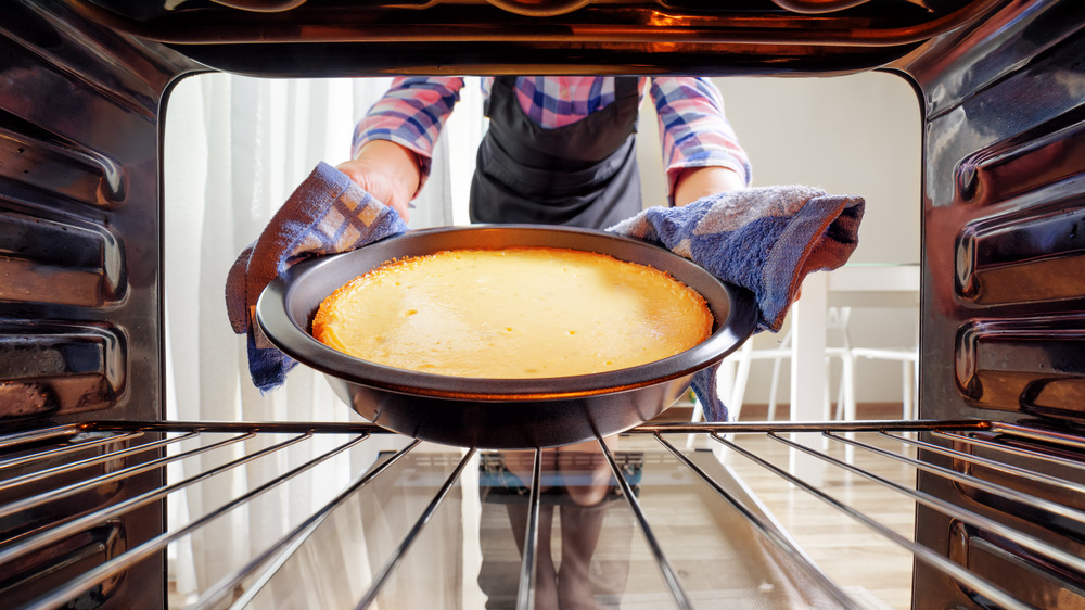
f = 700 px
[request] Length of the golden brown crust near (511, 313) (longest side)?
[A] 10.2 in
[B] 20.5 in
[reply] A
[request] Is the golden brown crust near (511, 313) farther from the camera than the plaid shirt sleeve near (696, 128), or is it the other way around?
[A] the plaid shirt sleeve
[B] the golden brown crust
[reply] A
